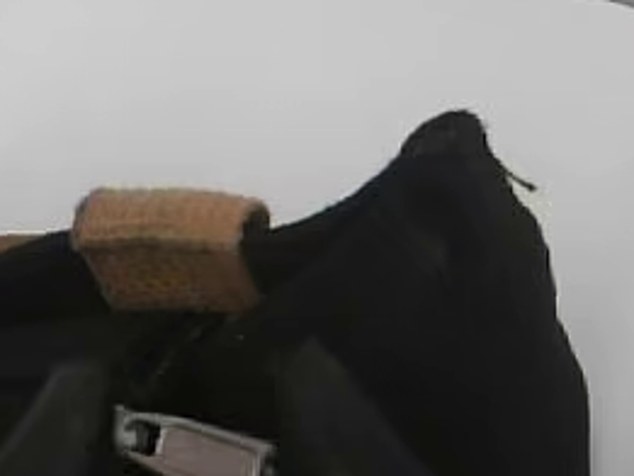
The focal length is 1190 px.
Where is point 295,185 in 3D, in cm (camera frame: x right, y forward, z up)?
(-0.7, 38.2, 1.7)

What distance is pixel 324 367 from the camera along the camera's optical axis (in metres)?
0.116

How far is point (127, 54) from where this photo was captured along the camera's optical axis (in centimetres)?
41.8

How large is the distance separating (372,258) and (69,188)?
0.892 feet

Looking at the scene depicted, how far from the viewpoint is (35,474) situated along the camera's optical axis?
0.093m

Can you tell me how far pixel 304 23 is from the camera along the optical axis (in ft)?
1.359

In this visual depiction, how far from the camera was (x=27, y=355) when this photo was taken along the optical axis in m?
0.153

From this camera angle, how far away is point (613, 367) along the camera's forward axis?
339mm

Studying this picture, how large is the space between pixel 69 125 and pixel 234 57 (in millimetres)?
62

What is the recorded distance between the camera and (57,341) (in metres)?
0.153

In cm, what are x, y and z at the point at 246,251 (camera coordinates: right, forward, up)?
(-0.8, 13.7, -0.2)

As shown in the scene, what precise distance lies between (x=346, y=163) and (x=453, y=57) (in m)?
0.053

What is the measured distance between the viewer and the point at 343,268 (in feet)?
0.451

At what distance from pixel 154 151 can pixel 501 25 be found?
0.123 m

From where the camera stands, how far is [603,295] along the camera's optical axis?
350mm

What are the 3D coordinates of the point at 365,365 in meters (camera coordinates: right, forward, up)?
(0.006, 0.142, -0.015)
